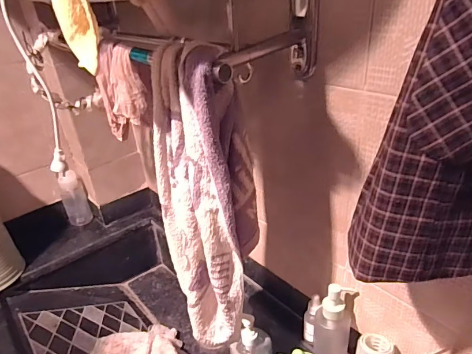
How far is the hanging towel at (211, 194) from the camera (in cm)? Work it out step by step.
Opposite edges: (181, 41), (228, 344)
Physical size: about 40.0 cm
Size in the image = sqrt((228 - 181)^2 + (344 - 41)^2) = 307 px
Focal length: about 380 px
Depth = focal length * physical size / size in the image = 380 * 40.0 / 307 = 49.5 cm
